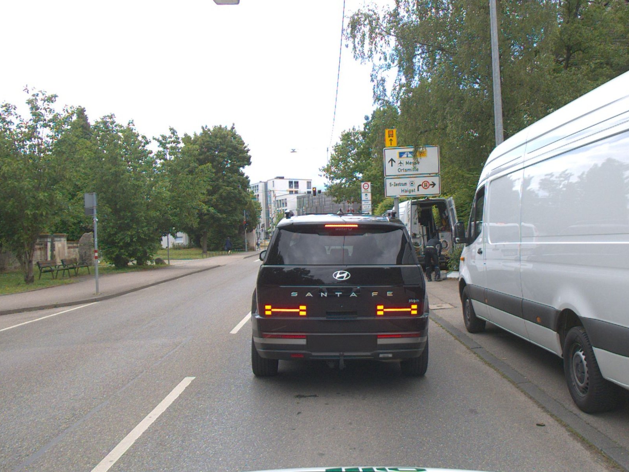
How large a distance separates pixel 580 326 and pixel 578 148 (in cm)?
156

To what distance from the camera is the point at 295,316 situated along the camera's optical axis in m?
6.14

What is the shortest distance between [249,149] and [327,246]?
174 ft

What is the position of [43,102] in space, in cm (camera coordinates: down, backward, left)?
(-432, -2187, 916)

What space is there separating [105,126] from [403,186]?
52.4 feet

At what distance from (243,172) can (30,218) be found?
40.1 m

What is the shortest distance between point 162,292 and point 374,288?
15.2 m

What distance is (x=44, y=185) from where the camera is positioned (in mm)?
22097

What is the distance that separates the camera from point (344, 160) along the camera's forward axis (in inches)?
2443

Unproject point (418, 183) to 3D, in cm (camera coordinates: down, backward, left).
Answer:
(-180, -2279, -378)

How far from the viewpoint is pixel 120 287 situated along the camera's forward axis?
22.6m

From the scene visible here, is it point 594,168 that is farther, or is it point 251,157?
point 251,157

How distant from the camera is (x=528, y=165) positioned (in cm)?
672

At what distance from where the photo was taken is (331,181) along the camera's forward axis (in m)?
67.5

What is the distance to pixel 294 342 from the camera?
6.01 meters

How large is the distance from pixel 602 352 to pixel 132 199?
30.9 m

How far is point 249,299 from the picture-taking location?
1517 cm

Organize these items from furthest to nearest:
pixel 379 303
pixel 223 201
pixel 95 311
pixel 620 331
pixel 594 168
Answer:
pixel 223 201, pixel 95 311, pixel 379 303, pixel 594 168, pixel 620 331

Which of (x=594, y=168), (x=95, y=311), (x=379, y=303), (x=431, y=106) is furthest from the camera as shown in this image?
(x=431, y=106)

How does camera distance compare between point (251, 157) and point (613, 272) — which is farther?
point (251, 157)

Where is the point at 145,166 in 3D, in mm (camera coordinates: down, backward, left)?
(-3612, -35298, 9276)

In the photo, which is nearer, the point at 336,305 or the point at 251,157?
the point at 336,305

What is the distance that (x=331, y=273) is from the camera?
236 inches
